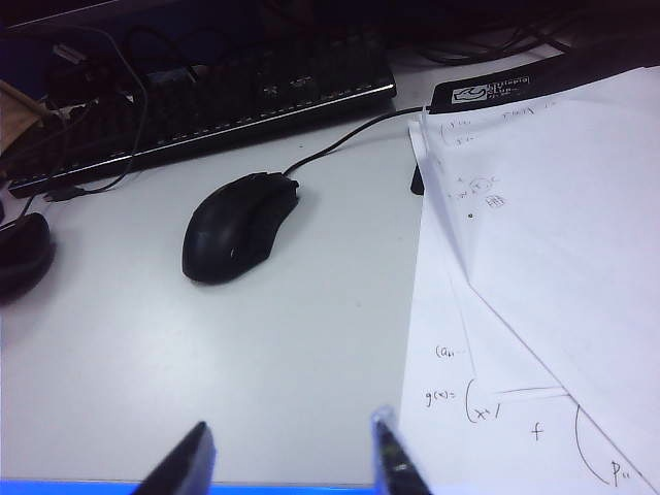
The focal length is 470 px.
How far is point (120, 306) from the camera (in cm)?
33.8
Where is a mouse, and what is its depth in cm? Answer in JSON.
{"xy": [234, 224], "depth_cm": 33.4}
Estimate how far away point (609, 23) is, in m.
0.486
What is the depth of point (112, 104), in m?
0.553
